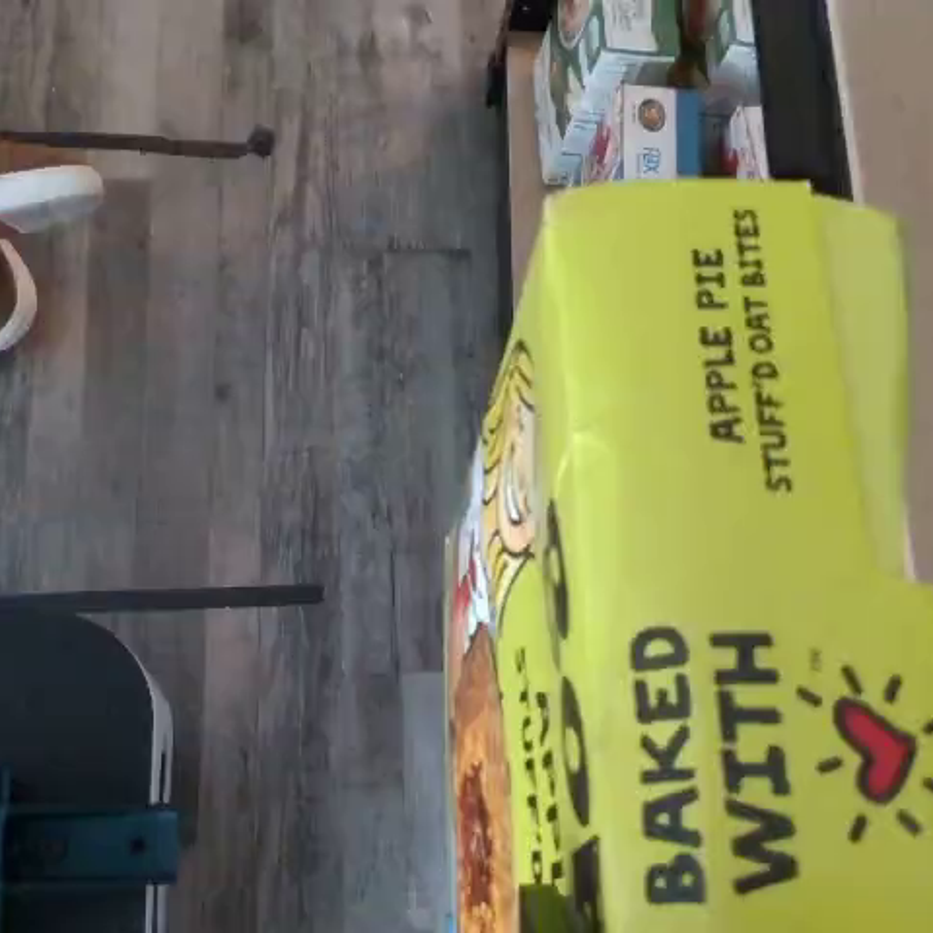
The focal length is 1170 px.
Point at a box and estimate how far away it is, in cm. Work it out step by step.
Location: (648, 137)
Edge pixels: (595, 135), (700, 135)
Size in the image = 700 − 595 = 105 px
Actual size ≈ 8.9 cm
Depth = focal length × actual size ÷ size in the image = 1170 × 8.9 ÷ 105 = 99.2 cm
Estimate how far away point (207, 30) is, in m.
1.25
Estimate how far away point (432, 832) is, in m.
1.01
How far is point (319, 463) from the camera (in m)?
1.11
